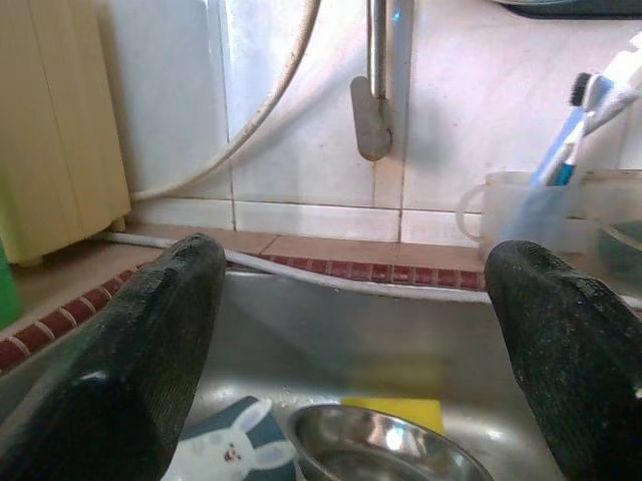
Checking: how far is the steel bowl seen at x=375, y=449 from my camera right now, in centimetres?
The distance from the camera to the steel bowl seen at x=375, y=449 comes out to 31.5cm.
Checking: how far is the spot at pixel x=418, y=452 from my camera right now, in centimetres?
The distance from the camera to the spot at pixel x=418, y=452 comes out to 31.6cm.
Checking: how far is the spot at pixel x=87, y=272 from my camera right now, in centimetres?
The distance from the camera to the spot at pixel x=87, y=272 comes out to 35.8cm.
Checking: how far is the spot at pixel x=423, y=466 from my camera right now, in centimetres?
The distance from the camera to the spot at pixel x=423, y=466 comes out to 31.0cm.
